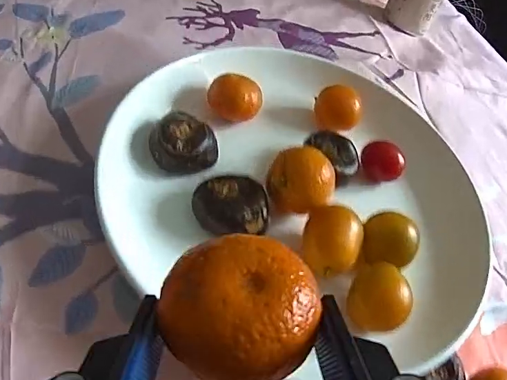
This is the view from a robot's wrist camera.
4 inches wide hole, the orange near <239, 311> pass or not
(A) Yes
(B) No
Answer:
A
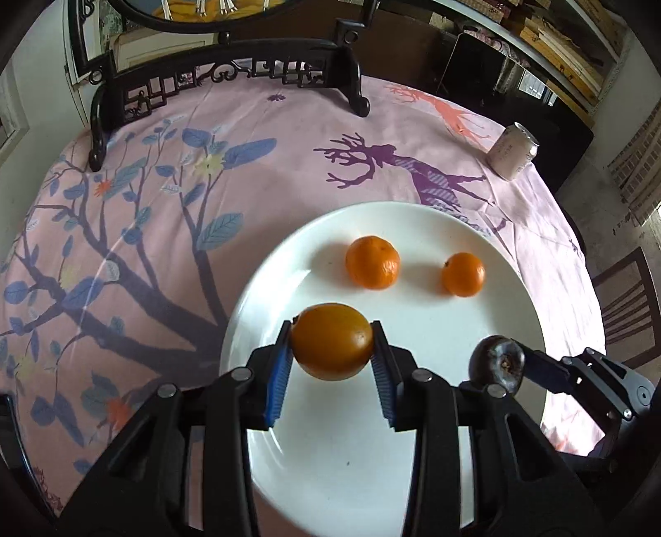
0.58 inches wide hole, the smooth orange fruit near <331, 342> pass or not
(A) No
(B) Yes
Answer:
A
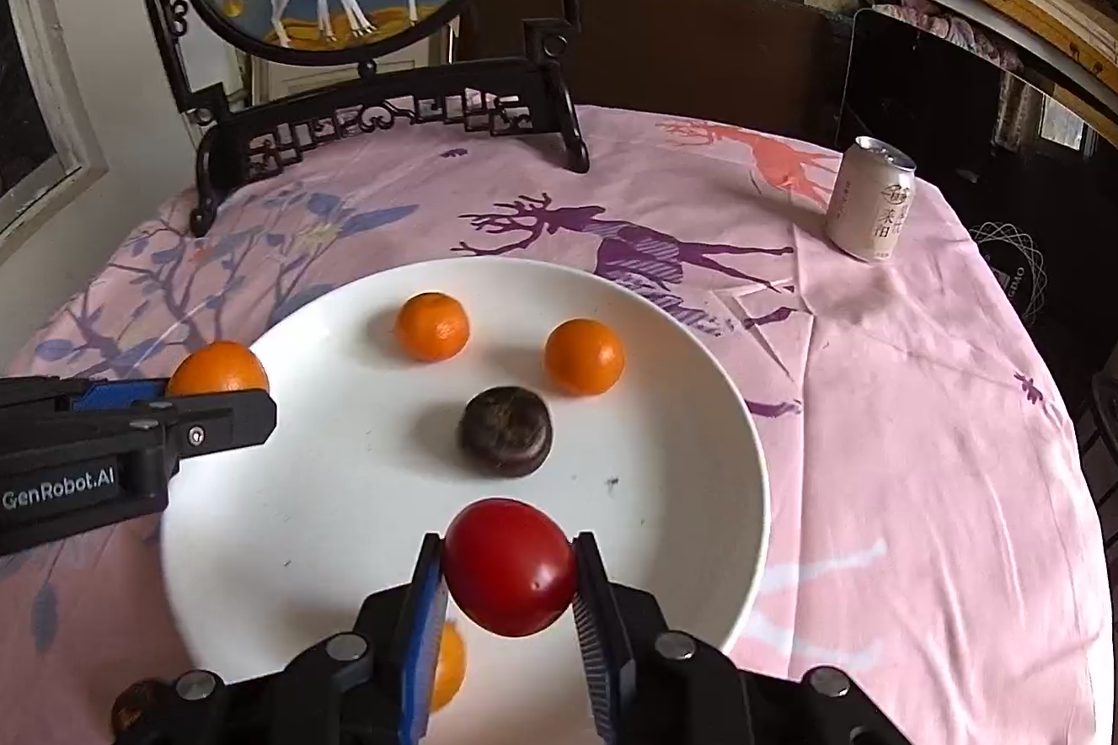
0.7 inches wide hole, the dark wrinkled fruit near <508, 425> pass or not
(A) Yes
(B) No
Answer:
B
